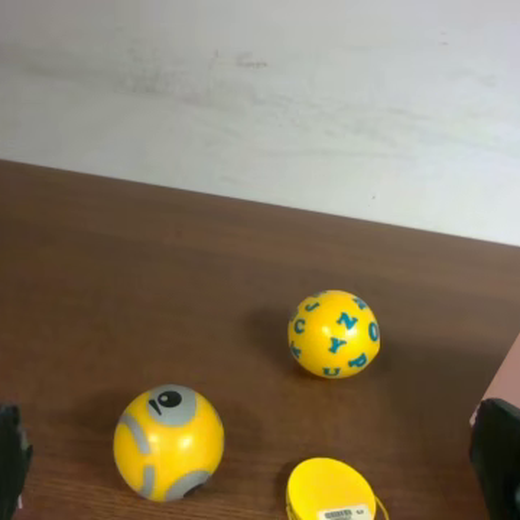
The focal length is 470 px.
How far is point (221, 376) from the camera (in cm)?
34.1
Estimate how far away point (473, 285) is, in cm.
51.7
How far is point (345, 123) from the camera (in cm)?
57.0
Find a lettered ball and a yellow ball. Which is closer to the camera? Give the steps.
Lettered ball: at (334, 334), depth ~ 31.9 cm
Yellow ball: at (171, 428), depth ~ 22.8 cm
Comparison: 22.8 < 31.9
Closer: yellow ball
